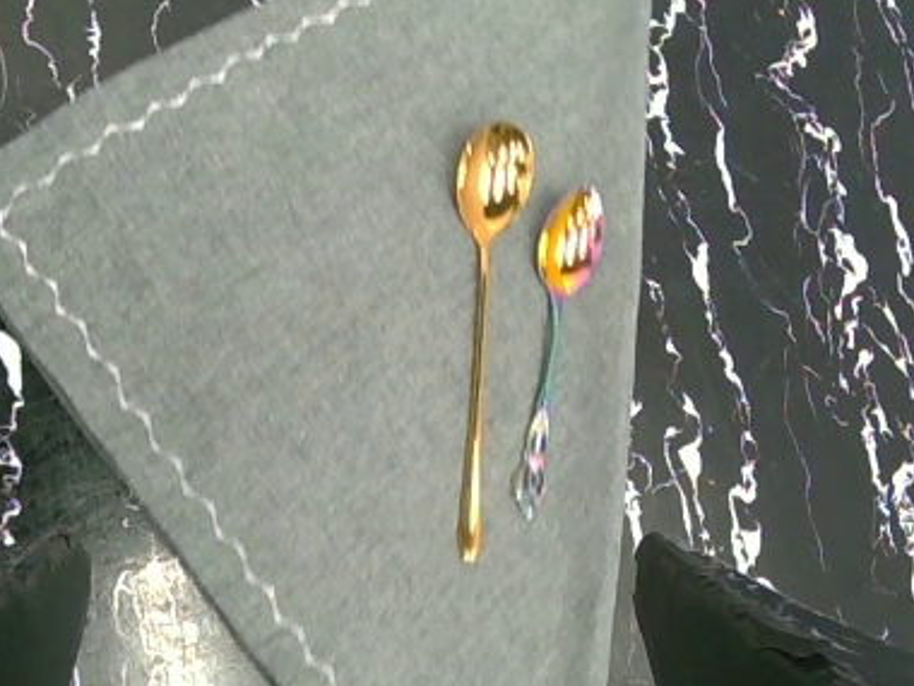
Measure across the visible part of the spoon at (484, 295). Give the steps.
Actual size ≈ 20.7 cm
Edges: (463, 559), (499, 125)
Size in the image = √((499 − 463)² + (559 − 125)²) = 435 px
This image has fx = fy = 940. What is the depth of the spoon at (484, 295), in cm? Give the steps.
Distance = focal length × actual size / size in the image = 940 × 20.7 / 435 = 44.7 cm
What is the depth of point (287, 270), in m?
0.420
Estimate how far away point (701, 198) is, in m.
0.534
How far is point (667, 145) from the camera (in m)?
0.527
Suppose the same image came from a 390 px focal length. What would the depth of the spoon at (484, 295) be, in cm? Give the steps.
Distance = focal length × actual size / size in the image = 390 × 20.7 / 435 = 18.6 cm
